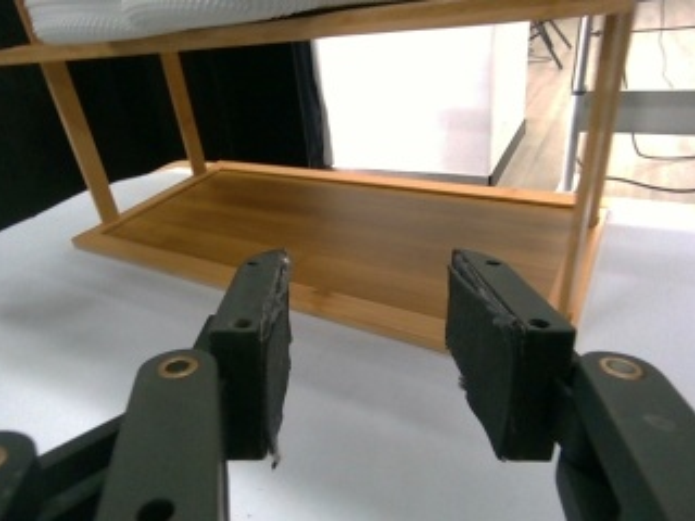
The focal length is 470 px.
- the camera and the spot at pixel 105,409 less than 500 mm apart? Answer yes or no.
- yes
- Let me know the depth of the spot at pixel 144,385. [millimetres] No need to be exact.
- around 63 mm
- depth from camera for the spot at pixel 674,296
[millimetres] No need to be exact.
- around 316 mm
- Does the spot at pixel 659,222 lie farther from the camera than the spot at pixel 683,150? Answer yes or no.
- no
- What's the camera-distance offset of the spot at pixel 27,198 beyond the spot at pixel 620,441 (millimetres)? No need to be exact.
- around 1175 mm
